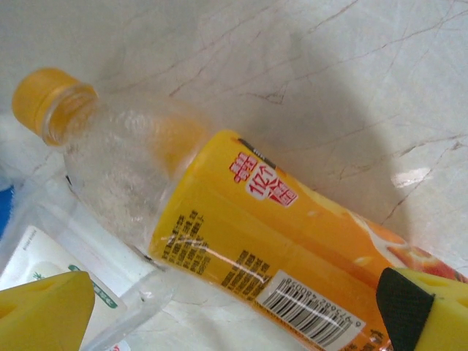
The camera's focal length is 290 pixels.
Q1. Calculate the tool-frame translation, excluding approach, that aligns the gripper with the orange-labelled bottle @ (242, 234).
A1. 0.002 m right, 0.011 m up

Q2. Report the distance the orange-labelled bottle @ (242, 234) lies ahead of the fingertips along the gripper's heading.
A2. 0.012 m

